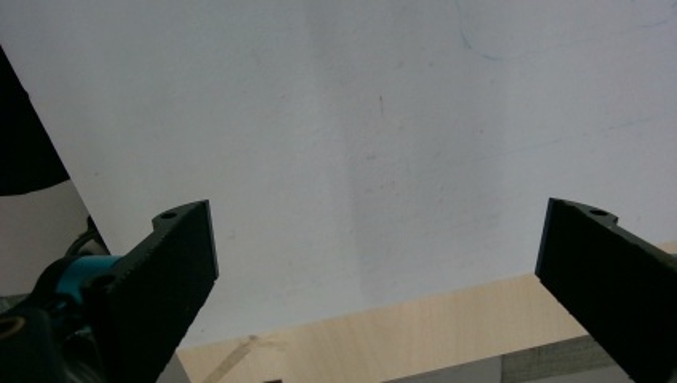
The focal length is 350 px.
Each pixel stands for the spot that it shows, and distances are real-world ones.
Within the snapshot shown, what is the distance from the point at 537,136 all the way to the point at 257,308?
0.28 metres

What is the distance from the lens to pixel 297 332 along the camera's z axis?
0.35 m

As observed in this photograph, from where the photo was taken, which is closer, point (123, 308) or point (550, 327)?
point (123, 308)

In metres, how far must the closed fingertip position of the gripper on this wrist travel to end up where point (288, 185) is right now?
0.17

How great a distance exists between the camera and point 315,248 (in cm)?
29.7

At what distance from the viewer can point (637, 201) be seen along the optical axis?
0.31 metres

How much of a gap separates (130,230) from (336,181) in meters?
0.17

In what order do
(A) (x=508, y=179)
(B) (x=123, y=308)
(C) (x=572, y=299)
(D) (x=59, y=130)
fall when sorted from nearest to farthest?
(B) (x=123, y=308) → (C) (x=572, y=299) → (D) (x=59, y=130) → (A) (x=508, y=179)

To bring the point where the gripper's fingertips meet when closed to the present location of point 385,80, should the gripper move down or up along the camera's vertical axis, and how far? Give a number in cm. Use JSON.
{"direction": "up", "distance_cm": 8.7}

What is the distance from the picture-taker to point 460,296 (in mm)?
354

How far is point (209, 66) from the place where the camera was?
23.9 centimetres

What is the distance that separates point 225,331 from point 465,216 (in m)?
0.24

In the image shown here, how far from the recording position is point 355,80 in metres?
0.25

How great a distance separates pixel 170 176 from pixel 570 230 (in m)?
0.26

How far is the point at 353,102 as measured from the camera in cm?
25.6

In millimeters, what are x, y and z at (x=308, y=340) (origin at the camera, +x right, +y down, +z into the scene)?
(-30, 155, 358)

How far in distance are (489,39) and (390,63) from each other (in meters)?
0.07

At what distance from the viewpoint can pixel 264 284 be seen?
0.31 meters

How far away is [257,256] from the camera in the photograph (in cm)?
29.5

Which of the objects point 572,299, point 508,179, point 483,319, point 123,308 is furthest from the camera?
point 483,319

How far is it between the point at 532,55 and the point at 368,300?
0.24 m

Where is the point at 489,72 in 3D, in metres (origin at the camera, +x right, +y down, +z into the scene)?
(0.112, -0.088, 0.257)

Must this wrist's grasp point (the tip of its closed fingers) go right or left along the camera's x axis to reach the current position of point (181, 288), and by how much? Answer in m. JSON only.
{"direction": "left", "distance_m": 0.045}

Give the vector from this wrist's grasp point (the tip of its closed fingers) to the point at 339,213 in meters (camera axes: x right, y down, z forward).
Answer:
(-0.008, 0.012, 0.175)

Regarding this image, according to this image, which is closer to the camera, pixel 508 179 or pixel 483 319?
pixel 508 179

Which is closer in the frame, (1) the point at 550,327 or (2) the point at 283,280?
(2) the point at 283,280

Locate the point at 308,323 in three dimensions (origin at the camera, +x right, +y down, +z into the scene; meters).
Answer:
(-0.029, 0.134, 0.351)
